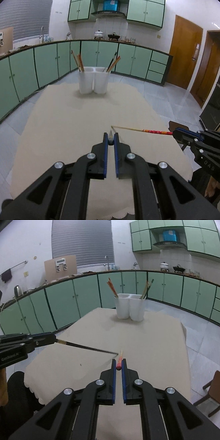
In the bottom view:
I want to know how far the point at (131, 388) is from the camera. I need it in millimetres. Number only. 73
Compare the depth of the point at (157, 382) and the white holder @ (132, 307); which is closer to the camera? point at (157, 382)
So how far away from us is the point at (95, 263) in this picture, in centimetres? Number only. 192.4
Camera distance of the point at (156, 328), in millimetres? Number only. 448
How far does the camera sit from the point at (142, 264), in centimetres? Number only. 263.0
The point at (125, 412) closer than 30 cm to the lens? Yes.
